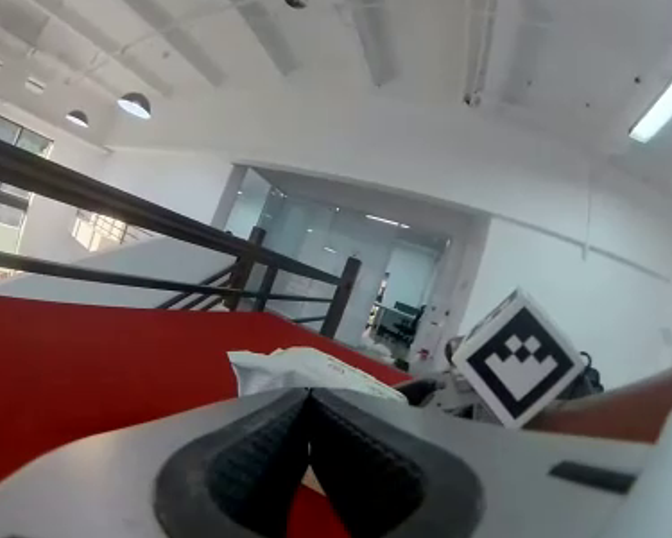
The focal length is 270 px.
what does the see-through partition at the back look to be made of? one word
Glass

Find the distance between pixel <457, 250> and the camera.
4.09 m

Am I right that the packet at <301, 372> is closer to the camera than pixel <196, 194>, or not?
yes

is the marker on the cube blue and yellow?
No, it's black and white.

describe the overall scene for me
A gripper with black ribbed fingers is in the foreground, over a bright red surface with a crumpled white item on it. To the right is a white cube with a black and white fiducial marker. Behind are dark railings, a glass-fronted room and a white ceiling with beams and lamps.

